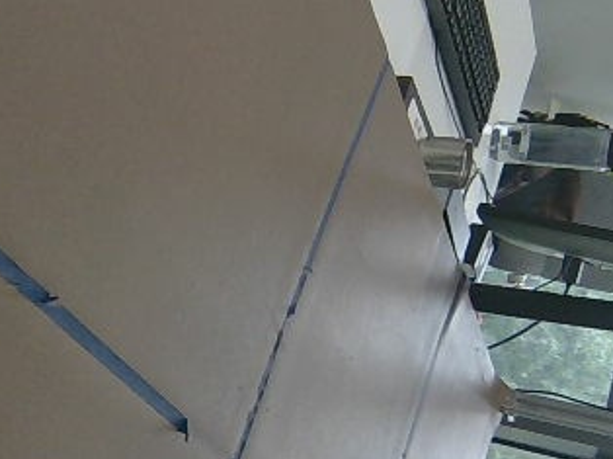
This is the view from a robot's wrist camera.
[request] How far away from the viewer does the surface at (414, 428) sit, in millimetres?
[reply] Maybe 1096 millimetres.
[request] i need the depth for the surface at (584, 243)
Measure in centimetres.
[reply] 109.7 centimetres, roughly.
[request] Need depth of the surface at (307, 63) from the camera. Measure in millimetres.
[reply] Estimated at 704 millimetres.
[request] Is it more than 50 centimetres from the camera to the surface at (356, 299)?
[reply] Yes
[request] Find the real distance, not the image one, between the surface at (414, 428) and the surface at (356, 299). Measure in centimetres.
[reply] approx 30.4 centimetres
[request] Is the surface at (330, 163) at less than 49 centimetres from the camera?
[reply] No
